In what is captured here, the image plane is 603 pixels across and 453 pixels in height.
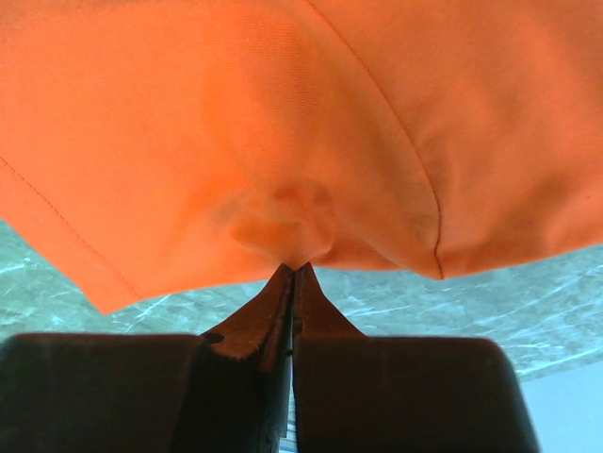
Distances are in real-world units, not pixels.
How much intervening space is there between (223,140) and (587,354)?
32.9cm

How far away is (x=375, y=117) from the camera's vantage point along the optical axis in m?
0.12

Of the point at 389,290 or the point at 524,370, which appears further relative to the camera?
the point at 524,370

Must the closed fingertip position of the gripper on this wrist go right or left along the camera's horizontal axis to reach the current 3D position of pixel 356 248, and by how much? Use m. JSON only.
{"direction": "right", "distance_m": 0.026}

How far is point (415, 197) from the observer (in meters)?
0.14

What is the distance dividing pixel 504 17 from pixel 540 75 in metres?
0.02

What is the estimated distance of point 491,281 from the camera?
199 mm

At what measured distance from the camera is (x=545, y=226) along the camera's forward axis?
15.3cm

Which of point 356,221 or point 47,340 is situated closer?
point 47,340

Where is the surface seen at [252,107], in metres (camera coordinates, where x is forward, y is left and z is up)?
(0.115, 0.018, 0.037)

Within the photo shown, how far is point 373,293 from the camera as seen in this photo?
0.20 metres

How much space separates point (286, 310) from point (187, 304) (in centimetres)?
11.3

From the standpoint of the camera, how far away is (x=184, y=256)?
0.16 meters

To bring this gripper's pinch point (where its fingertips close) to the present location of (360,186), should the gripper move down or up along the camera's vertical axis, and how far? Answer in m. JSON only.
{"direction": "up", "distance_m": 0.033}

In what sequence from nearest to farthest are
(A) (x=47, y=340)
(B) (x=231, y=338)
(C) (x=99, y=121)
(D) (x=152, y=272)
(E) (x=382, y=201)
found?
(A) (x=47, y=340)
(B) (x=231, y=338)
(C) (x=99, y=121)
(E) (x=382, y=201)
(D) (x=152, y=272)

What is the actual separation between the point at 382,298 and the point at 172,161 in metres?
0.13

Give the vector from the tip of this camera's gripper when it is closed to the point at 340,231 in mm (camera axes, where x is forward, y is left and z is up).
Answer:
(4, -18, 16)

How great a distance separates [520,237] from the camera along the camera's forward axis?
0.16 meters

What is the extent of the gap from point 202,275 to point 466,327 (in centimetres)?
17.3

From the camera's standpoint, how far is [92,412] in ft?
0.10

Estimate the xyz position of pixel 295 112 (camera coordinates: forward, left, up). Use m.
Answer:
(0.118, 0.004, 0.036)

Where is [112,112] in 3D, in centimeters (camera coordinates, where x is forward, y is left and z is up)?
(11.4, 6.1, 3.5)

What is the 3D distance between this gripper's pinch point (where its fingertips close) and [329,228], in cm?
2.2

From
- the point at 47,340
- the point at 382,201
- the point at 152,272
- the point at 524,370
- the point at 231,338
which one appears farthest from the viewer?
the point at 524,370

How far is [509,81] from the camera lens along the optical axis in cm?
11.3

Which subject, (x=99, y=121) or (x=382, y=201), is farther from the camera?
(x=382, y=201)

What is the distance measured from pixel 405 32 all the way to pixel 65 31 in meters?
0.09
